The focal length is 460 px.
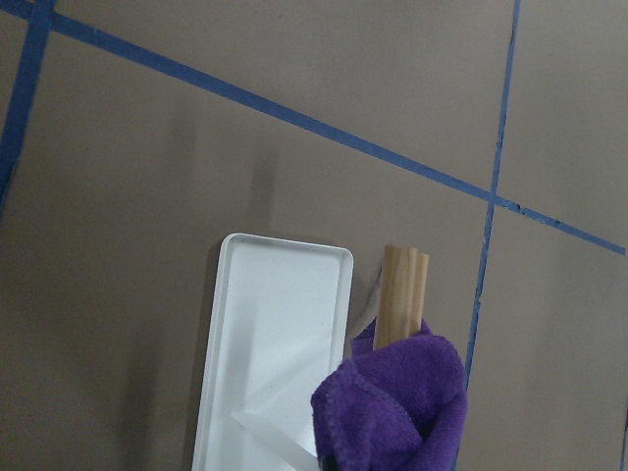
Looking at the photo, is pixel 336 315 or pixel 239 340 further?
pixel 336 315

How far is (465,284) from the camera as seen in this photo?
44.6 centimetres

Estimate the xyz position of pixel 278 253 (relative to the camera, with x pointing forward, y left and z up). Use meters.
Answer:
(0.324, 0.026, -0.011)

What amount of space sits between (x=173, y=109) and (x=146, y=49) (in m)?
0.04

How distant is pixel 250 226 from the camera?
314 millimetres

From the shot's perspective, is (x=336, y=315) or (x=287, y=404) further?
(x=336, y=315)

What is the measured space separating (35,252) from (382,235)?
24.9 centimetres

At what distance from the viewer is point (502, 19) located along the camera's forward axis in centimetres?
46.8

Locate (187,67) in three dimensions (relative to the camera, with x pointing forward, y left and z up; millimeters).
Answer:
(286, 79, 107)

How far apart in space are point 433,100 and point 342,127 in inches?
4.29

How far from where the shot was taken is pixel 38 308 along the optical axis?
0.800 ft

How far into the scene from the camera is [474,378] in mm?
458

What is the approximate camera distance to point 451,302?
1.426 ft

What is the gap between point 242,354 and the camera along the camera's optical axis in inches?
12.24

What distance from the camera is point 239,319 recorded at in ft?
1.01

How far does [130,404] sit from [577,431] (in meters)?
0.56

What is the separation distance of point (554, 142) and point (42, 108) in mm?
515

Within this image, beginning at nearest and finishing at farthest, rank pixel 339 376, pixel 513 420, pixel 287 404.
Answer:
pixel 339 376 < pixel 287 404 < pixel 513 420

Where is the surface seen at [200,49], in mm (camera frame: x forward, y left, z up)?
(290, 72, 120)

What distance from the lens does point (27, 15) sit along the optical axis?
0.24 metres

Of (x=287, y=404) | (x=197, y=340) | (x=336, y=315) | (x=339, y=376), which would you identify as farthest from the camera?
(x=336, y=315)

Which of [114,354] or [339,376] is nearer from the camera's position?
[339,376]

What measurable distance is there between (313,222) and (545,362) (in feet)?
1.20
